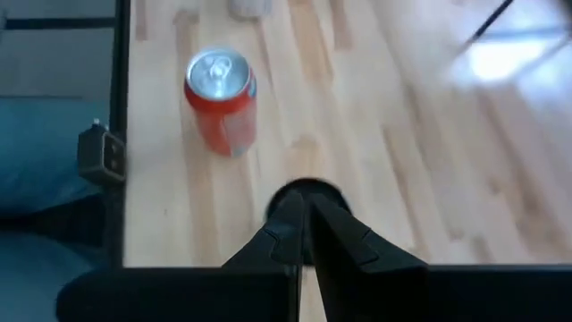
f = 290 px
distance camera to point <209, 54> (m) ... 0.255
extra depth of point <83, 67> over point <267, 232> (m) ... 1.230
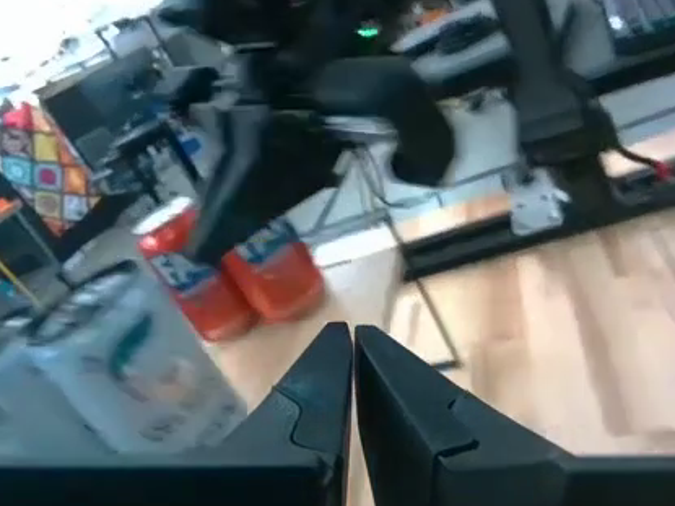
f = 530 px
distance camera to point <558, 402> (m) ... 0.438
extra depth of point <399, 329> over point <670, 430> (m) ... 0.236
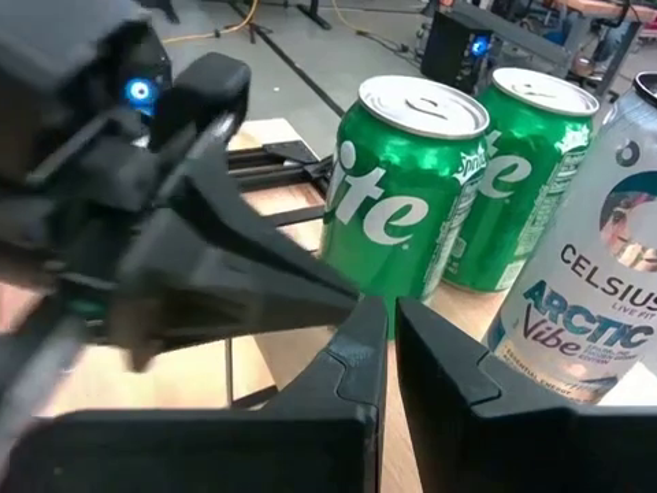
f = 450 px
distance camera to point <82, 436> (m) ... 0.036
